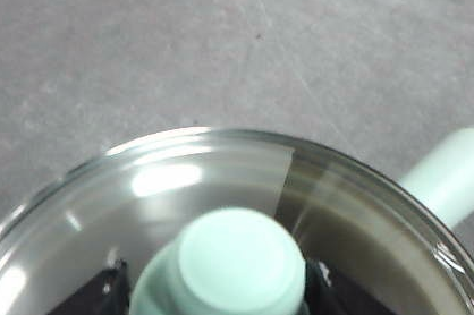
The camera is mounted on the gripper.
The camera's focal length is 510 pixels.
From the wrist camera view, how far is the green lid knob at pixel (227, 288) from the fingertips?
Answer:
1.1 inches.
